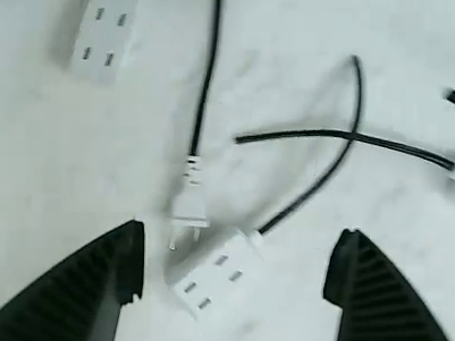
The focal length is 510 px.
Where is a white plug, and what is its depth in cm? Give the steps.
Pixel: (106, 28)
Edges: (82, 20), (129, 35)
Span in the image = sqrt((129 - 82)^2 + (35 - 20)^2) = 49 px
Actual span: about 2.8 cm
Depth = focal length * actual span / span in the image = 510 * 2.8 / 49 = 29.1 cm
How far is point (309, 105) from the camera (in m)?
0.291
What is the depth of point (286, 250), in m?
0.289
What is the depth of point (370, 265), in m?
0.112
